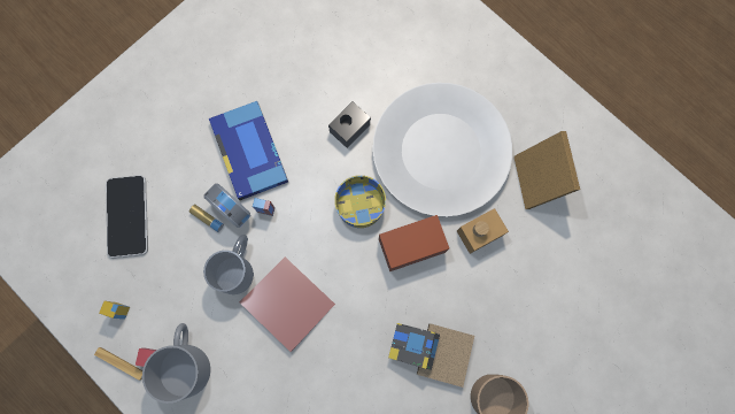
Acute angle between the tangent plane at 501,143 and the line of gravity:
66°
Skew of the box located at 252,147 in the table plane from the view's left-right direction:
68°
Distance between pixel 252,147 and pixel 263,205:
13 cm
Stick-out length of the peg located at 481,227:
2 cm
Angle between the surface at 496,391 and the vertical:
90°
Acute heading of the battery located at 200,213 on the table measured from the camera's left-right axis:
34°
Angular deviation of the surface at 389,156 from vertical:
67°
